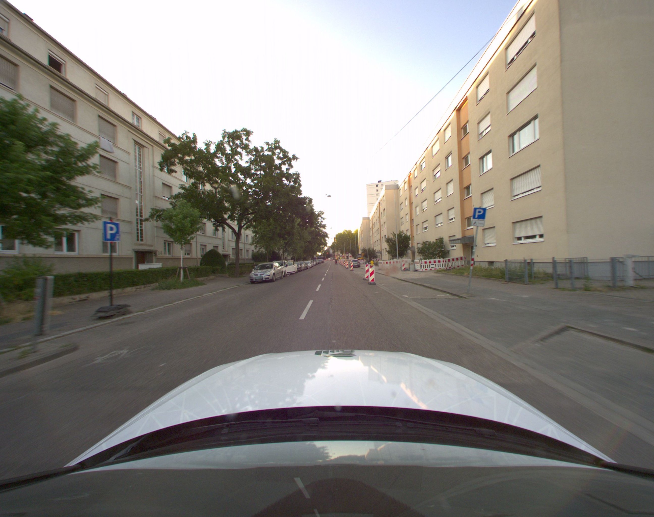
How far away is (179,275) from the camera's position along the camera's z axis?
1689cm

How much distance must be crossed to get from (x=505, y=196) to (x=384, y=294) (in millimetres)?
12421

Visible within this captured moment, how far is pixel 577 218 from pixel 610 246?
6.33ft

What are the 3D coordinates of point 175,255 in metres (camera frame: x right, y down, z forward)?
(-17.43, -0.16, 27.42)

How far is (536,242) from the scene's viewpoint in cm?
1380

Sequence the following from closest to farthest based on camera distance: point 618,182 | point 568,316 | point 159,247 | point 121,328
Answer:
point 568,316
point 121,328
point 618,182
point 159,247

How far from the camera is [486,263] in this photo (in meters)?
19.0

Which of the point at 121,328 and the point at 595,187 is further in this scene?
the point at 595,187

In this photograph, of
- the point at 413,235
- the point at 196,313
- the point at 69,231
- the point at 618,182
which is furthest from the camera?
the point at 413,235

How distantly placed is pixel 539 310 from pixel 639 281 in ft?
25.2

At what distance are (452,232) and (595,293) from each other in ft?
57.4

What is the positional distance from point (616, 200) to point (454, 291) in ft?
31.4

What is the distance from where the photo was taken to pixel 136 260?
22.5 metres

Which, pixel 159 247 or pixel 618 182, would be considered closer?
pixel 618 182

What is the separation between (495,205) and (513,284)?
8585 millimetres

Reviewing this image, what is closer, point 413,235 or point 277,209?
point 277,209

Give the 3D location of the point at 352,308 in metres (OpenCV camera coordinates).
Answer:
(0.65, 1.59, 7.66)

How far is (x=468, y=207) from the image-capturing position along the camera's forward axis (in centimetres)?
2183

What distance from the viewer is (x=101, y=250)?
18615mm

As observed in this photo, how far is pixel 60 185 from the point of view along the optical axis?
799 centimetres

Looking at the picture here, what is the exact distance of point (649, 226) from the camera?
11518 millimetres

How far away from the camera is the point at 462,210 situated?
2261 cm

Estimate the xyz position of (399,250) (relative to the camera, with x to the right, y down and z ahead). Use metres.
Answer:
(9.40, -0.84, 33.95)
